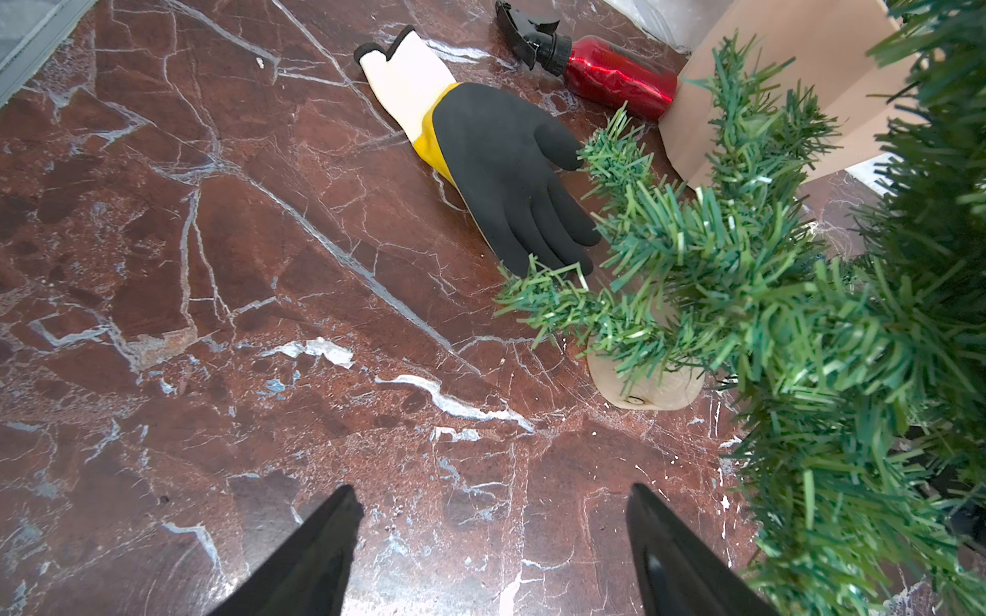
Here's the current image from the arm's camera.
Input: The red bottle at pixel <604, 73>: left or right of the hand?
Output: My answer: right.
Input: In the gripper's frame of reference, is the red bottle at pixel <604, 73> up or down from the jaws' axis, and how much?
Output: Move the gripper 12.6cm up.
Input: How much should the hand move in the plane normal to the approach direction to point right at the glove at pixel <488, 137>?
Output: It's 0.2cm left and 7.6cm up in the gripper's frame.
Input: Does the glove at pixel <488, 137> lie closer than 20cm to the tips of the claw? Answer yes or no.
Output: no
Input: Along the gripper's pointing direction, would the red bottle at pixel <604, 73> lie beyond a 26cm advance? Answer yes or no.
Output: yes
